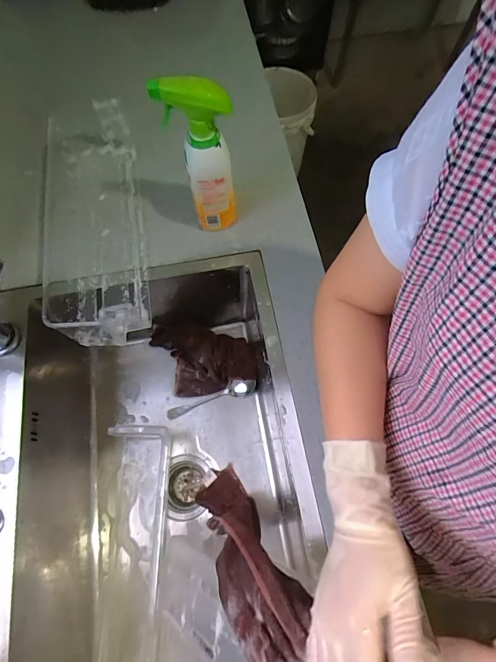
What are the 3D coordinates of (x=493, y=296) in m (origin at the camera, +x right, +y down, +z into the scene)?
(0.140, -0.020, 0.204)

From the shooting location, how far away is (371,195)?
0.285m

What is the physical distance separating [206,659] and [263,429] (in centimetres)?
34.6

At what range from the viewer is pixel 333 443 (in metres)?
0.325

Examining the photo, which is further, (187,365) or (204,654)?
(187,365)

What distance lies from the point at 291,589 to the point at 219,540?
0.899 feet

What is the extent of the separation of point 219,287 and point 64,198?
0.302 meters

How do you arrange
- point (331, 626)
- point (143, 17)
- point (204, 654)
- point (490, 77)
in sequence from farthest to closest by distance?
1. point (143, 17)
2. point (204, 654)
3. point (331, 626)
4. point (490, 77)

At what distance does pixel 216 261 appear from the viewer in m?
0.591

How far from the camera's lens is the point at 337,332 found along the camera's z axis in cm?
35.9

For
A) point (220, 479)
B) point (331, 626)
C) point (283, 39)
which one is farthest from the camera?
point (283, 39)

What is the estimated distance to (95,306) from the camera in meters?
0.561

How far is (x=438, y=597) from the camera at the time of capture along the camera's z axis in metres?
0.589

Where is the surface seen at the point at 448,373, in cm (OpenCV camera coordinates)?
(13.4, 2.8, 23.8)

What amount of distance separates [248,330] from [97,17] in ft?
2.966

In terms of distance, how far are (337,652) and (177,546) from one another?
1.154 ft

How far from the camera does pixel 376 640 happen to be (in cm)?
24.5

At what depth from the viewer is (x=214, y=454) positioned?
0.684 metres

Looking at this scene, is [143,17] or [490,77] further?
[143,17]

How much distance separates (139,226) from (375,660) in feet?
1.995

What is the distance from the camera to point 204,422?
70.1 centimetres

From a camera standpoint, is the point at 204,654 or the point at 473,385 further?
the point at 204,654

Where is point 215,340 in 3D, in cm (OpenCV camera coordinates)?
(-6.7, 1.8, 72.7)
